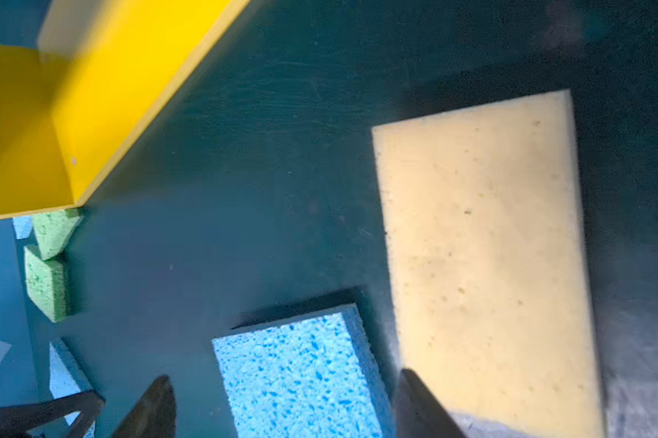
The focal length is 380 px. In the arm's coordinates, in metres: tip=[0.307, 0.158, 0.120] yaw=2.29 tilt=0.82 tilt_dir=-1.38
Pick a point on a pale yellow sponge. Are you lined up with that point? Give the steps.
Pale yellow sponge: pixel (490, 269)
Going straight down, the gripper lands at: (423, 284)
Offset right in the image ≈ 0.025 m
Offset up in the image ≈ 0.011 m
Image right, in the arm's axes = (cos(yaw), sin(yaw)) = (cos(2.29), sin(2.29)) = (-0.659, 0.752)
Image up, in the arm's axes = (-sin(yaw), cos(yaw)) = (-0.752, -0.659)
Move = offset right * image right + offset up * image up = 0.025 * (-0.659, 0.752) + 0.011 * (-0.752, -0.659) = (-0.025, 0.012) m
New position = tip + move = (0.307, 0.158) + (-0.025, 0.012) = (0.282, 0.170) m
Distance to move = sqrt((-0.025)^2 + 0.012^2) = 0.028 m
Lined up (within 0.02 m)? 0.028 >= 0.02, so no
